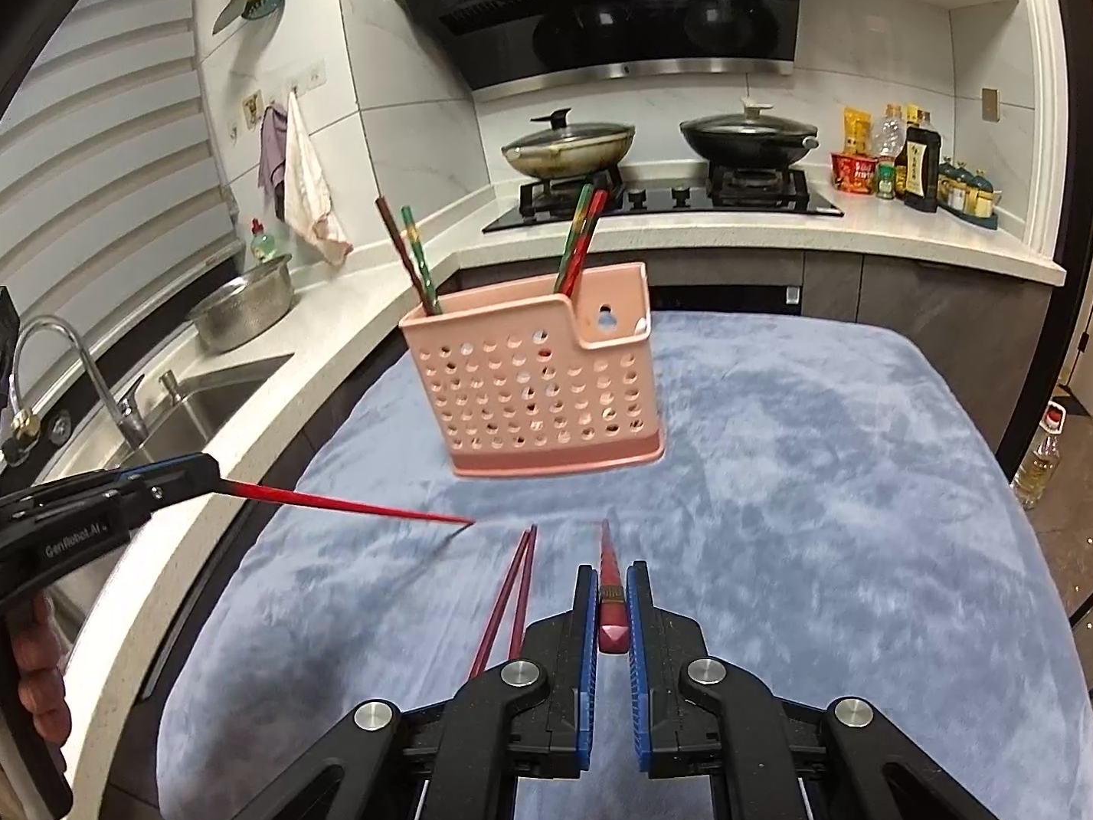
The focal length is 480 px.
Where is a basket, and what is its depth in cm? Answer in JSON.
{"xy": [536, 382], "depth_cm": 34.4}
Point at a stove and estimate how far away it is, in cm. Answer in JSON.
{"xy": [774, 191], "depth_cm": 90.3}
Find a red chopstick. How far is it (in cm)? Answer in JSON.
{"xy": [506, 585], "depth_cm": 31.0}
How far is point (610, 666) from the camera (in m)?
0.261
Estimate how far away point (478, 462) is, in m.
0.398
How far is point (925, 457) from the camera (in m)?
0.336
